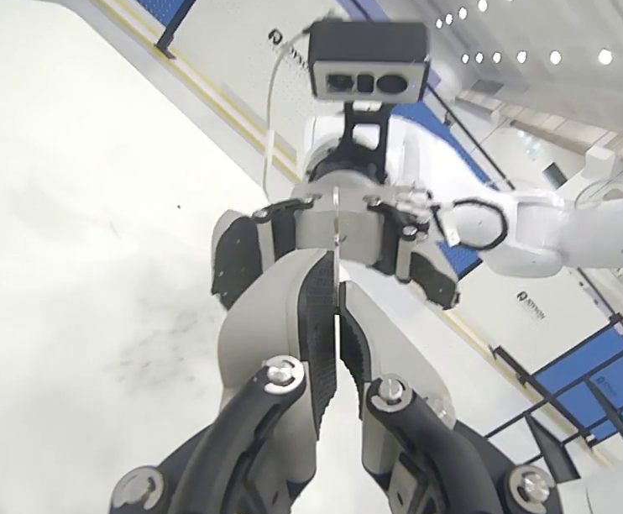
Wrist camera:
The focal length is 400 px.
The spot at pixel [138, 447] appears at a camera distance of 0.242 m.
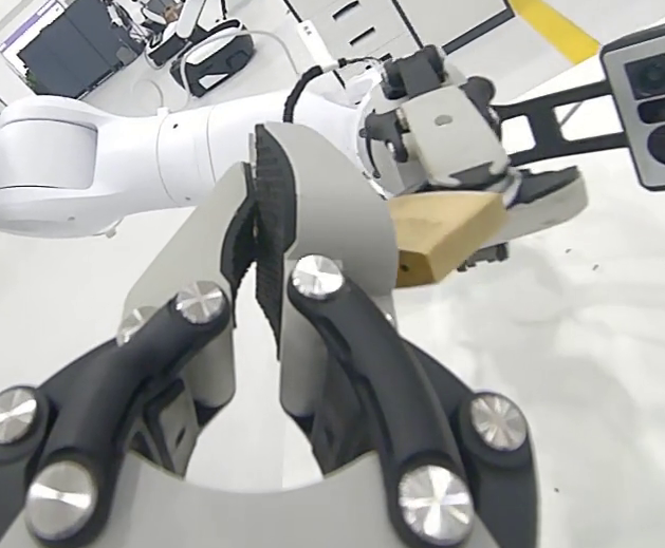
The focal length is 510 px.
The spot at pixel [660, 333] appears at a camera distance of 0.324 m.
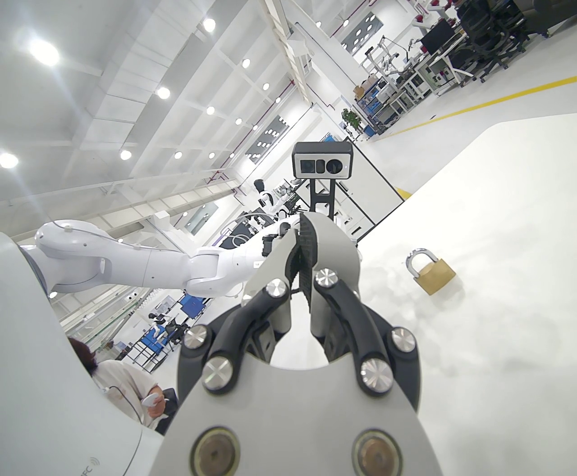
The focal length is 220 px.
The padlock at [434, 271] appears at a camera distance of 0.274 m.
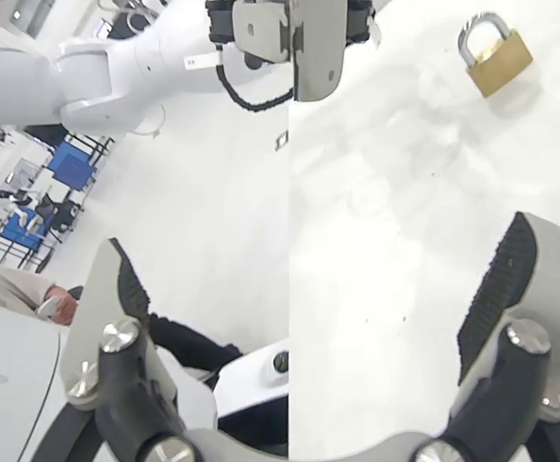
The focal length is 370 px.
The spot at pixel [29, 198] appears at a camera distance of 5.063 m.
